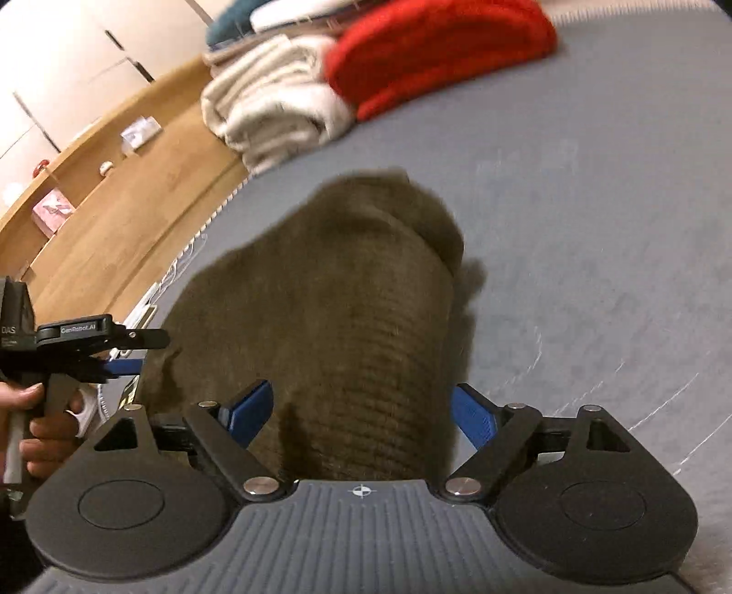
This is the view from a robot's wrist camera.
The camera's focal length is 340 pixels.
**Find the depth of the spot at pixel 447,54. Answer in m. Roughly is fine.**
Approx. 0.60m.

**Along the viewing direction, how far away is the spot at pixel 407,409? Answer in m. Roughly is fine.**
Approx. 0.14m.

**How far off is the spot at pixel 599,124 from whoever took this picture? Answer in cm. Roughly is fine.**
Approx. 29cm.

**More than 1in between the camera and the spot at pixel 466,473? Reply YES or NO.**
YES.

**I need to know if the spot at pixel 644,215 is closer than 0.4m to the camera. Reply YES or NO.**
YES.

